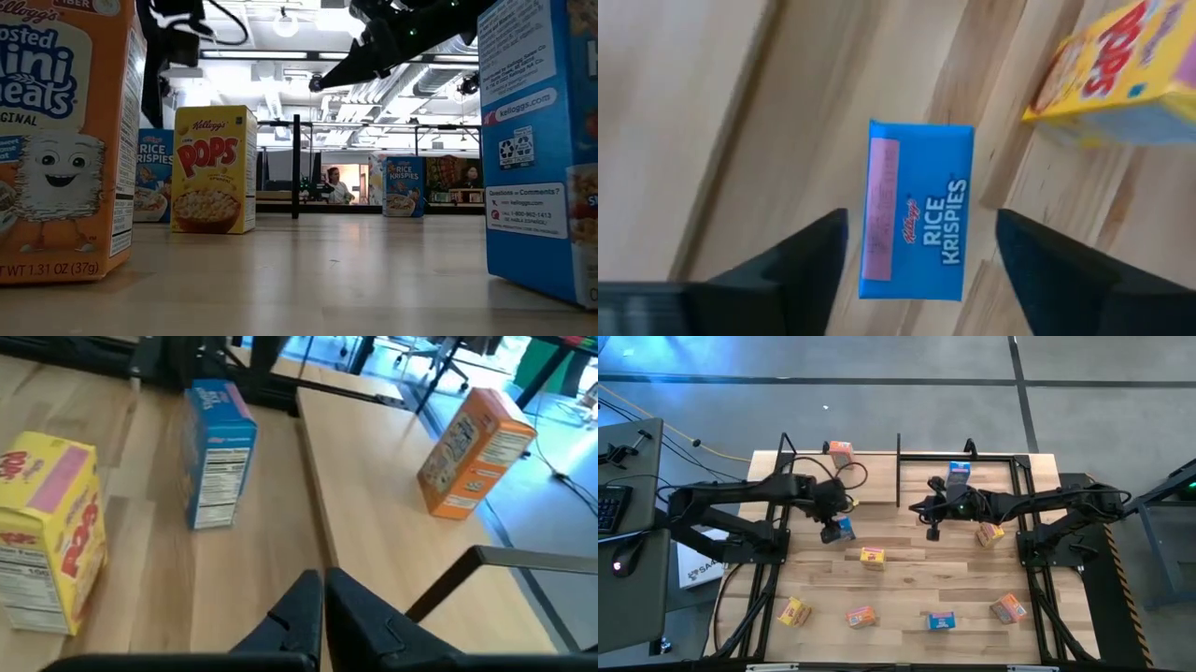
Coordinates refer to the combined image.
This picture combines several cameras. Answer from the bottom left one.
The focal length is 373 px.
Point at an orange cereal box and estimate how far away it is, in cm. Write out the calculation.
Location: (471, 448)
Edges: (443, 432), (499, 480)
Apparent span = √((499 − 443)² + (480 − 432)²) = 74 px
Actual span ≈ 7.6 cm
Depth = focal length × actual span / apparent span = 373 × 7.6 / 74 = 38.3 cm
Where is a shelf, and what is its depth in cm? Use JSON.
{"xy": [398, 574], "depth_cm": 33.7}
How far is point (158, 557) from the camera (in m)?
0.331
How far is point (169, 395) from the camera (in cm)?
50.7
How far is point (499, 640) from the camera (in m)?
0.317
